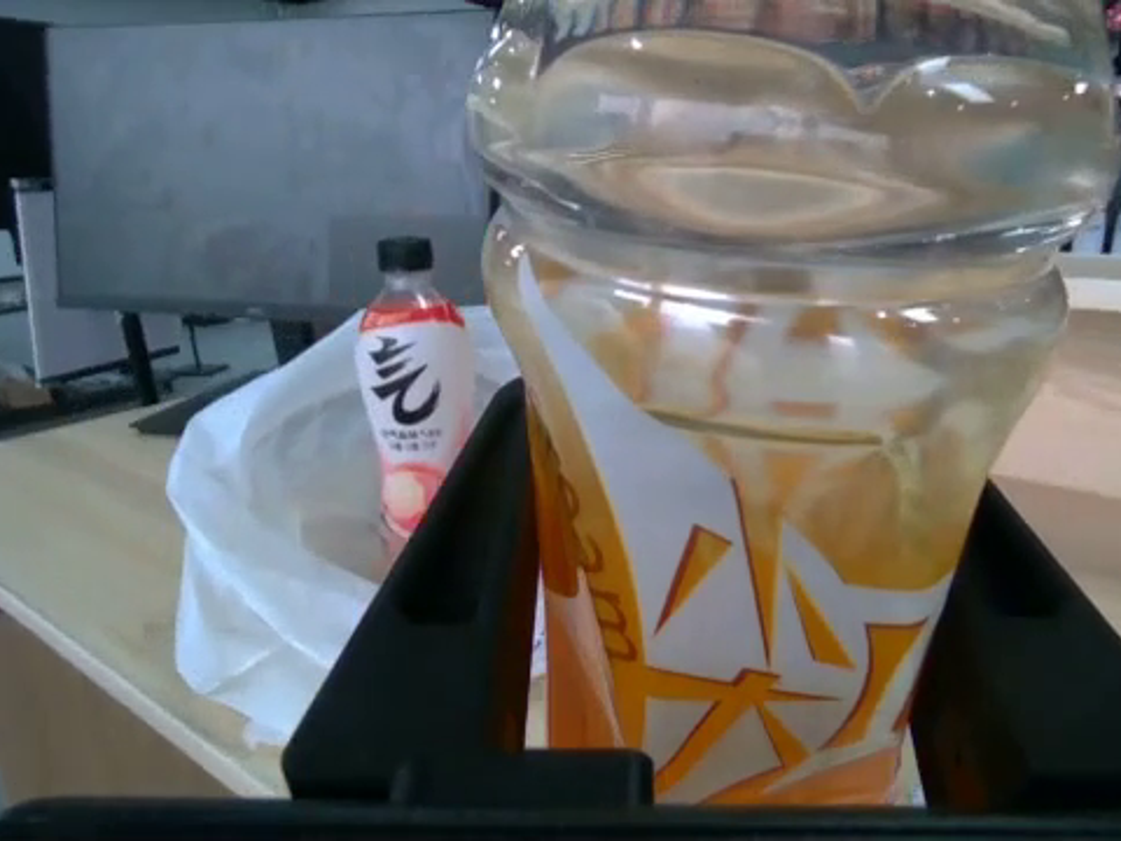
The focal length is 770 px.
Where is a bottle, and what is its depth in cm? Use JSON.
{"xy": [414, 353], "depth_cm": 42.5}
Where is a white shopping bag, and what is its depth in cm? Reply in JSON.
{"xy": [274, 475], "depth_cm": 46.4}
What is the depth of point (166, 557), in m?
0.536
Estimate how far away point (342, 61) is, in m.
0.706
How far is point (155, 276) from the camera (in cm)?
78.6
